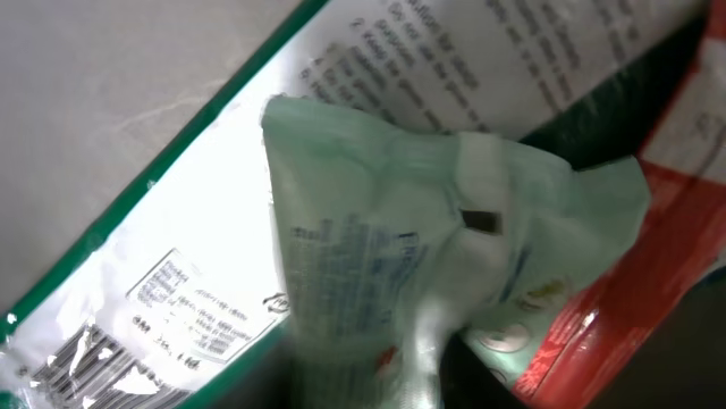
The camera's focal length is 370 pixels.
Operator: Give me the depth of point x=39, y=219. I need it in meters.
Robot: 0.096 m
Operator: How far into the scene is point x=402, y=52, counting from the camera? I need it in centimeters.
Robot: 7.4 cm
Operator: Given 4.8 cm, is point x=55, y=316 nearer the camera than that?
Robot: no
